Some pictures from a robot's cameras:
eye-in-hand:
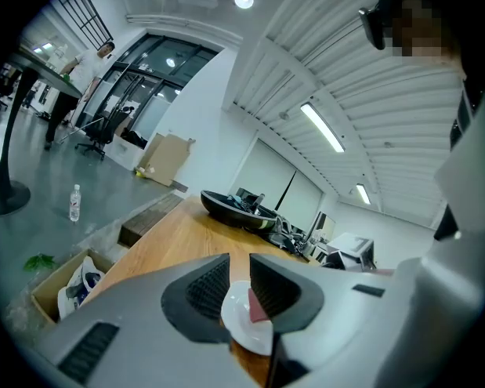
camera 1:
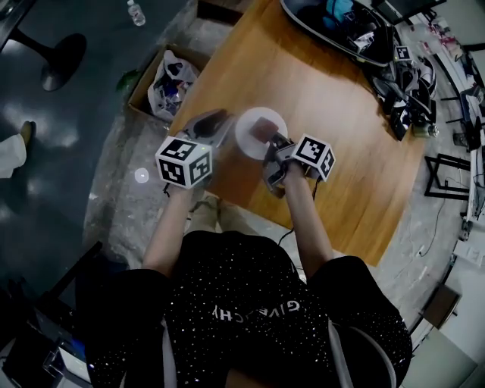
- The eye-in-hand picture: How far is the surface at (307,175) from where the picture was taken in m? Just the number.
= 3.74
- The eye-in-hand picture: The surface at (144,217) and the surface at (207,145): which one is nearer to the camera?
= surface at (144,217)
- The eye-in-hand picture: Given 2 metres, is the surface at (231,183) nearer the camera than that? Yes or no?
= No
